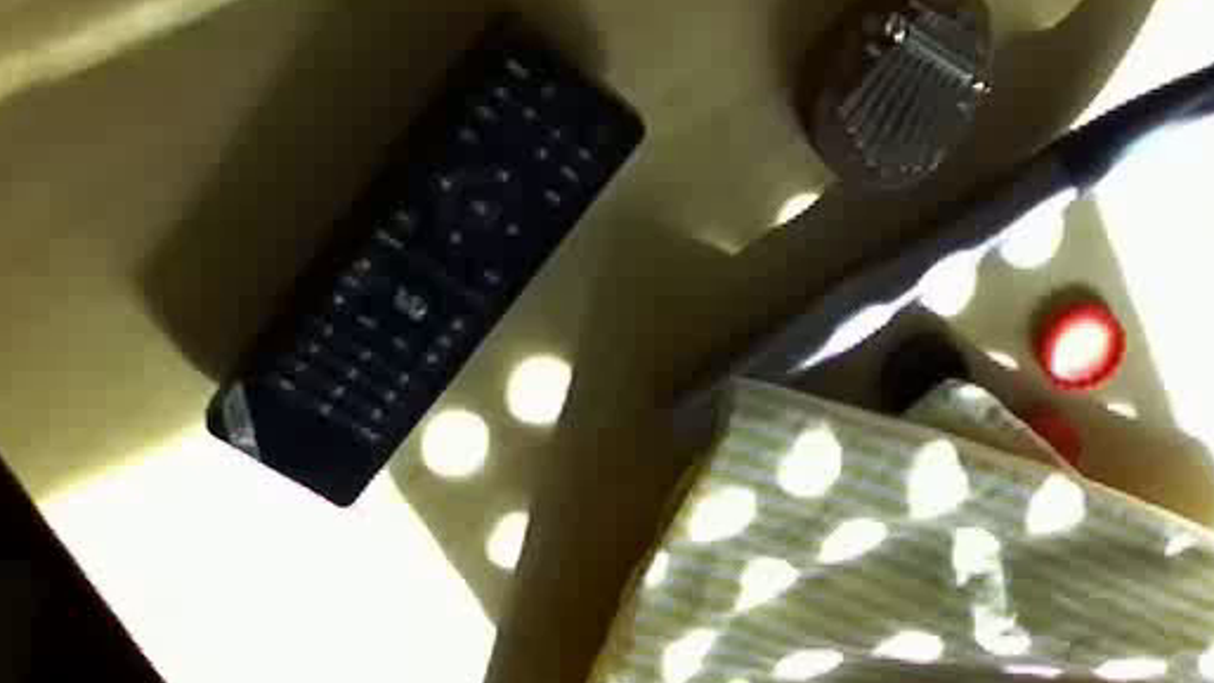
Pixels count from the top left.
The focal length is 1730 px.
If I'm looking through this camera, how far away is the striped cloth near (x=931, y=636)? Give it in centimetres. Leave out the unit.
62.6
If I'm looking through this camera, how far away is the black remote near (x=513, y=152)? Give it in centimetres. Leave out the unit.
51.2
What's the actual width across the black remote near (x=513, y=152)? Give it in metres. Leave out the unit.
0.054
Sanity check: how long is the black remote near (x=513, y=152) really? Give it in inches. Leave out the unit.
6.1
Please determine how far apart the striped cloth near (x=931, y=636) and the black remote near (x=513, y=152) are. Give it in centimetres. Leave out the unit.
23.2
